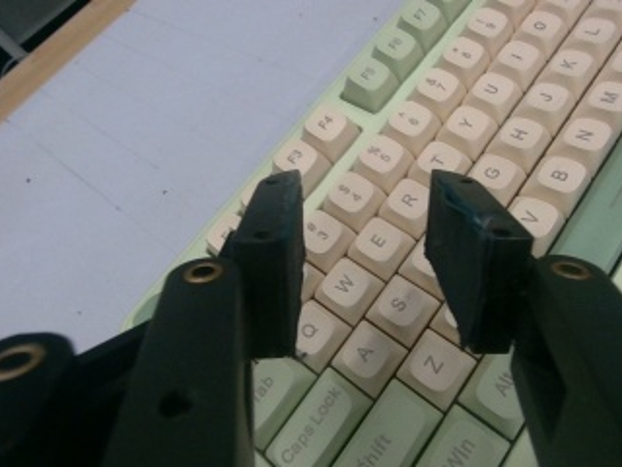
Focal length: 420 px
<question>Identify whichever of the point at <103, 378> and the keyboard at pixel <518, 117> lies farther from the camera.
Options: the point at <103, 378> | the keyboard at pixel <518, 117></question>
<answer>the keyboard at pixel <518, 117></answer>
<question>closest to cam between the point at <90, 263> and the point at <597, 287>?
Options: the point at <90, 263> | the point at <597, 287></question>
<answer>the point at <597, 287></answer>
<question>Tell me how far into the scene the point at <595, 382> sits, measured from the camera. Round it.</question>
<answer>2 inches.</answer>
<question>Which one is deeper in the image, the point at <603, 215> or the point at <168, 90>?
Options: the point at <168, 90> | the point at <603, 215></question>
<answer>the point at <168, 90></answer>
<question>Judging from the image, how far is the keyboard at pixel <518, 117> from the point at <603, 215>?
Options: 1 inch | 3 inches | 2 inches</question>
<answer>2 inches</answer>
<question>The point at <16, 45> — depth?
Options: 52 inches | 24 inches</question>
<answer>52 inches</answer>
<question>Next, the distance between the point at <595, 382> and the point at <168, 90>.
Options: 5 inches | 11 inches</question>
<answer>11 inches</answer>
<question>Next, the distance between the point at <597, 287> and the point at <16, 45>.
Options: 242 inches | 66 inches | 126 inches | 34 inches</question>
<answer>66 inches</answer>
